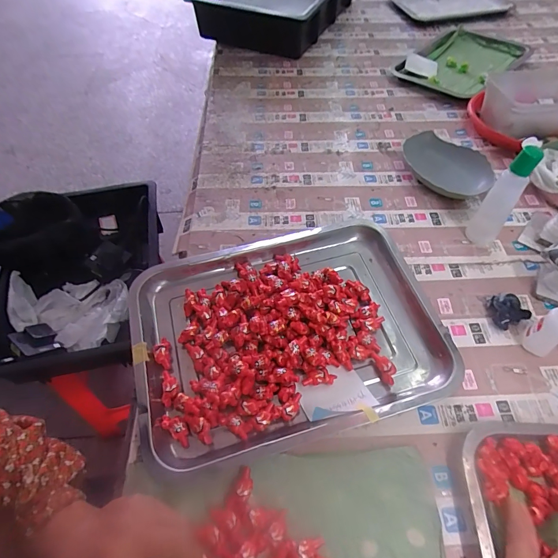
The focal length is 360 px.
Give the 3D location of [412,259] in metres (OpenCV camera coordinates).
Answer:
(0.186, -0.026, 0.499)

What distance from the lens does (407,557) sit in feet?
1.037

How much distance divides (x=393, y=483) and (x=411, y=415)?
0.242 feet

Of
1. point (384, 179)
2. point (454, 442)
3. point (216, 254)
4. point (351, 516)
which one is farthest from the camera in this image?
point (384, 179)

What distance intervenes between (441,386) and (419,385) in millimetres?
23

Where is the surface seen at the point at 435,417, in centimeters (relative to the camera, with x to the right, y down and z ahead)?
(17.1, 15.0, 38.5)

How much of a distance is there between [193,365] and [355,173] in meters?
0.410

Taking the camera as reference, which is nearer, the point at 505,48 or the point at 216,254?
the point at 216,254

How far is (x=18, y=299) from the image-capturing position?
28.03 inches

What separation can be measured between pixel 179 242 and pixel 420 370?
1.227 feet

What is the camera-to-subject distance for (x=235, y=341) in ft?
1.369

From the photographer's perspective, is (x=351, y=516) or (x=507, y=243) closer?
(x=351, y=516)

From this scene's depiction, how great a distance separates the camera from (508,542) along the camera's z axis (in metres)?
0.300

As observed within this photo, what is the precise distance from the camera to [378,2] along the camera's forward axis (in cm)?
104.1

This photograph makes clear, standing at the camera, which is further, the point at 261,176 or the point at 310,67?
the point at 310,67

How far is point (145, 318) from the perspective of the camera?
44.4 cm

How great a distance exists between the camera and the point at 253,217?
0.555m

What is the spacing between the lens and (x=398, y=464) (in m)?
0.355

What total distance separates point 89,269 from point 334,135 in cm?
57.7

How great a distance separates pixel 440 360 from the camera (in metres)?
0.404

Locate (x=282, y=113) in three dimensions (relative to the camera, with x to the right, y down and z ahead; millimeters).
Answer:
(7, -330, 726)

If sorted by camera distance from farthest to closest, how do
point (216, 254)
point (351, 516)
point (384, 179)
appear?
1. point (384, 179)
2. point (216, 254)
3. point (351, 516)

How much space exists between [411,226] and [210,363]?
354 millimetres
